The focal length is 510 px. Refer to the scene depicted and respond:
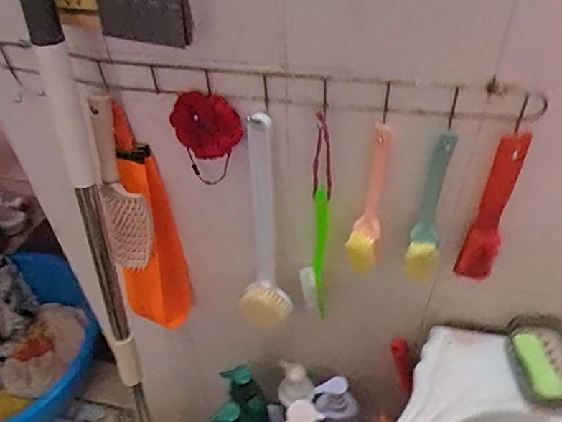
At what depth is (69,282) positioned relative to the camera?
1.509 m

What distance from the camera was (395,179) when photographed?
592 mm

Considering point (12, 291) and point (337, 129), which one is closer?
point (337, 129)

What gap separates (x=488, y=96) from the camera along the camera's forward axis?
18.90 inches

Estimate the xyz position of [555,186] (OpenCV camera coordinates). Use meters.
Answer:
(0.291, -0.026, 0.541)

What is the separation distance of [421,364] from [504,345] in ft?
0.379

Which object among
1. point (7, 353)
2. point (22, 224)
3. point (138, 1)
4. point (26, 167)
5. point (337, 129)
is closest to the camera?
point (138, 1)

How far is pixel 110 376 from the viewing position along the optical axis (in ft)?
4.469

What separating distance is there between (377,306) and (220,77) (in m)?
0.472

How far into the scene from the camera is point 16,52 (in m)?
0.581

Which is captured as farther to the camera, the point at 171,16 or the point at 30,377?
the point at 30,377

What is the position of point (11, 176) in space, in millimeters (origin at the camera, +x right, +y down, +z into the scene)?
(-887, -113, 1646)

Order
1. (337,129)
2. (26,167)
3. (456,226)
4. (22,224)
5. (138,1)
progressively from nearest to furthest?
(138,1) → (337,129) → (456,226) → (26,167) → (22,224)

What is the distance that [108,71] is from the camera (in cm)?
54.8

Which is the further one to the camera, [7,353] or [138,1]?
[7,353]

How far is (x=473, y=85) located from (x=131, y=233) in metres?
0.437

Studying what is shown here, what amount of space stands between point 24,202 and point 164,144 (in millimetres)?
1239

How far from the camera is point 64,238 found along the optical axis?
0.835 m

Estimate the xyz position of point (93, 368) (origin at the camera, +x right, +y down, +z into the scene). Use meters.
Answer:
(-0.496, 0.416, 1.335)

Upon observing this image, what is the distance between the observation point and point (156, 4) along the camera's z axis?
0.441 meters

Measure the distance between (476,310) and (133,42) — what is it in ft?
1.784

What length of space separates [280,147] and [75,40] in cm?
24.9

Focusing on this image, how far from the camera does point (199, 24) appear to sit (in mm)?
554
